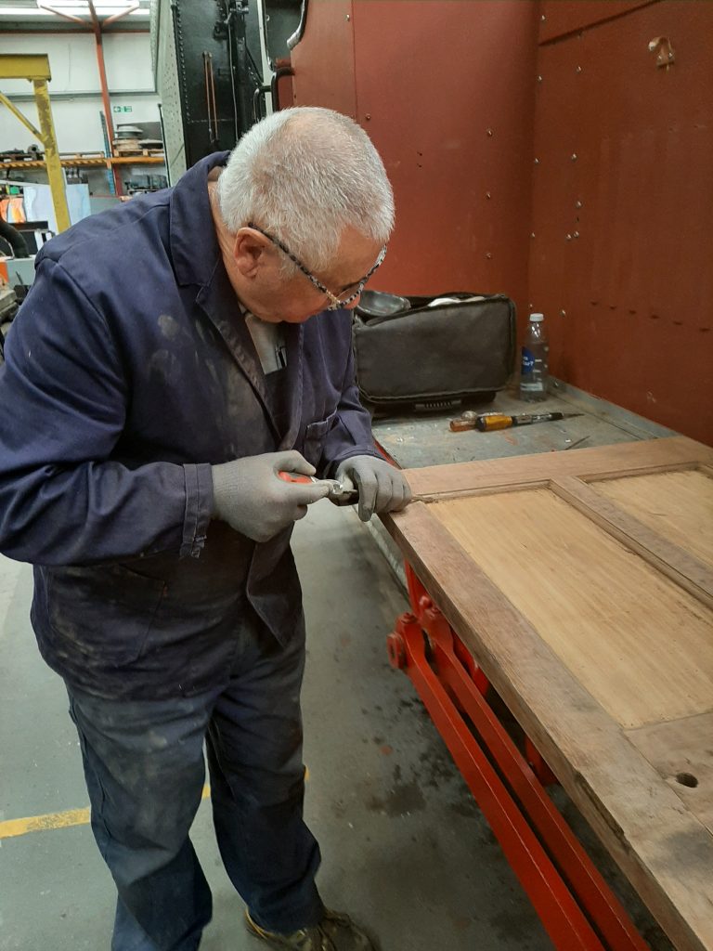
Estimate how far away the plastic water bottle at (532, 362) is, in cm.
266.8
